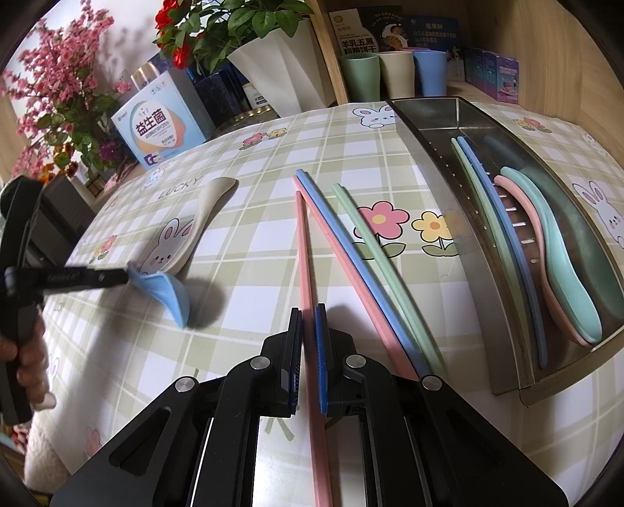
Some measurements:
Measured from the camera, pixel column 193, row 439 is 2.0 inches away.
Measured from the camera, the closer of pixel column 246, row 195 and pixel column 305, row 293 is pixel column 305, row 293.
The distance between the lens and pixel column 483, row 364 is 3.4 inches.
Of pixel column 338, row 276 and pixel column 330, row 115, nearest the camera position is pixel column 338, row 276.
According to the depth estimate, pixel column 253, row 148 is 12.5 inches from the camera.
